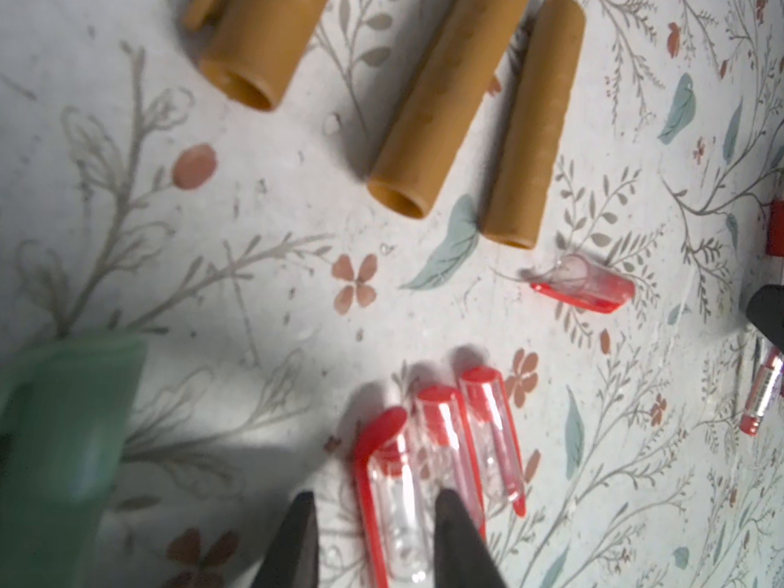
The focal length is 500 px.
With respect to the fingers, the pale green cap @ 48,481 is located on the left.
